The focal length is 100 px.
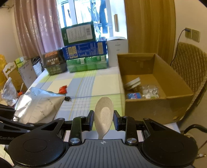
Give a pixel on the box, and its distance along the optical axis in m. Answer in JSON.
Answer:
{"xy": [153, 103], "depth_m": 0.205}

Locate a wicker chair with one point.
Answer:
[190,67]

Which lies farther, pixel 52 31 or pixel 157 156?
pixel 52 31

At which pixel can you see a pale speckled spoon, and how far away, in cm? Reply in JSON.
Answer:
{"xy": [104, 113], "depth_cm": 14.6}

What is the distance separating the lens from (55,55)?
574mm

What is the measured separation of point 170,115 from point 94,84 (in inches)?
15.02

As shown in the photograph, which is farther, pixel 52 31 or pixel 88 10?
pixel 88 10

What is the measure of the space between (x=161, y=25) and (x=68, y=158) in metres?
0.958

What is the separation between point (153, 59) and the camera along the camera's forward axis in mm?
456

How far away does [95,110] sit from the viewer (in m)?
0.150

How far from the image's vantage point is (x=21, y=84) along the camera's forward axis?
0.967m

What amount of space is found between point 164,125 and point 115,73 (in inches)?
15.85

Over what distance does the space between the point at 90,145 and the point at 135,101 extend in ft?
0.569

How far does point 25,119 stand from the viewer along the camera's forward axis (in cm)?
11.9

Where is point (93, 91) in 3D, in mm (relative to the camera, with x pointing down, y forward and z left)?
(12, 460, 47)

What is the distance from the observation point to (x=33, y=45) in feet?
4.446

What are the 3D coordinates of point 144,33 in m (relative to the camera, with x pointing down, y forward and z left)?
(-0.462, 0.642, -0.334)

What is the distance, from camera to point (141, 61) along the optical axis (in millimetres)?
471

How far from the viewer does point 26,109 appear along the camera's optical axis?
129mm

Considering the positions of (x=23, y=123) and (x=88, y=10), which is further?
(x=88, y=10)

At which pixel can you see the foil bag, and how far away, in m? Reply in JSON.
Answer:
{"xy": [38, 104], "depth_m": 0.148}
